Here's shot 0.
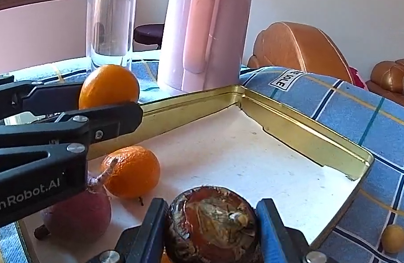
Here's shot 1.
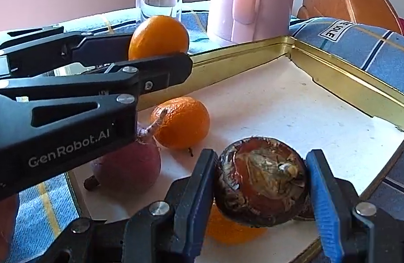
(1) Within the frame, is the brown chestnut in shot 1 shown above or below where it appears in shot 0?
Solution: above
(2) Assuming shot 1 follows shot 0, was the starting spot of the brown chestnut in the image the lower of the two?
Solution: yes
